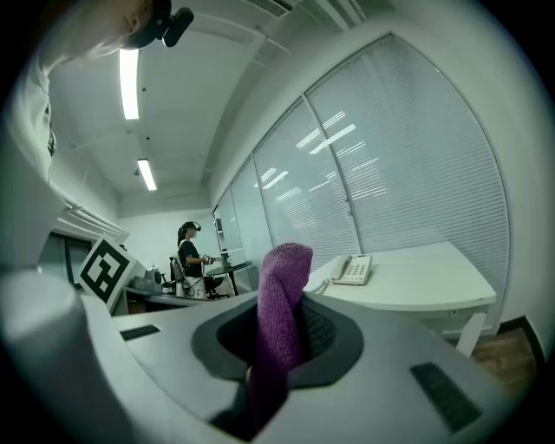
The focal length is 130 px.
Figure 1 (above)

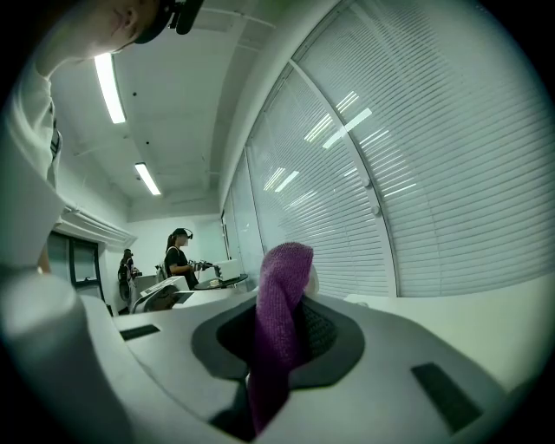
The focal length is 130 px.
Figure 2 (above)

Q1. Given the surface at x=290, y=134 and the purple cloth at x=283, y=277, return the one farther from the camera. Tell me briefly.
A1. Probably the surface at x=290, y=134.

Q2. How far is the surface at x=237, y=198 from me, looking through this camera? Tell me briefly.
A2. The depth is 209.5 cm.

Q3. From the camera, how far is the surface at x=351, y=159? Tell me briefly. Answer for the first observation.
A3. 85.0 cm from the camera.

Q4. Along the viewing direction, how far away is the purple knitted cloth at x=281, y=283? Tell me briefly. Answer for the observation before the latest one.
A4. Somewhere near 8.2 cm.

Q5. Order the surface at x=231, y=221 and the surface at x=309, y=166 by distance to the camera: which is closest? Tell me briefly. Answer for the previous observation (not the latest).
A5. The surface at x=309, y=166 is closer to the camera.

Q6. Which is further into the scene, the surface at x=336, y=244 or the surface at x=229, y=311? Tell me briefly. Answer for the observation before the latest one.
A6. The surface at x=336, y=244 is the more distant one.

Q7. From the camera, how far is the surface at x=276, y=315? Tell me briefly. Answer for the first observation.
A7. Maybe 6.6 cm.

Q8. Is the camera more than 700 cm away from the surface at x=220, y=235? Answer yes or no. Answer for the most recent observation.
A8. No

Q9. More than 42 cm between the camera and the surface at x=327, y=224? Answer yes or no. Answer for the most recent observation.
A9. Yes

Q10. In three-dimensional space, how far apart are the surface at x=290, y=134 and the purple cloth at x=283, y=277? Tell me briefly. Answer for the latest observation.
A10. I get 96.0 cm.

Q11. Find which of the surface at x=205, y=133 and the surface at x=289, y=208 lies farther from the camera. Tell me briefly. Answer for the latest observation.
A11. Probably the surface at x=205, y=133.

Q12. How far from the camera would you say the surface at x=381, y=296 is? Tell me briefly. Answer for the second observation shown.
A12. Somewhere near 39.1 cm.

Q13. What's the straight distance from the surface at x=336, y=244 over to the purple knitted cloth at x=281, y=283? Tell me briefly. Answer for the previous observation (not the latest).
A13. About 108.8 cm apart.

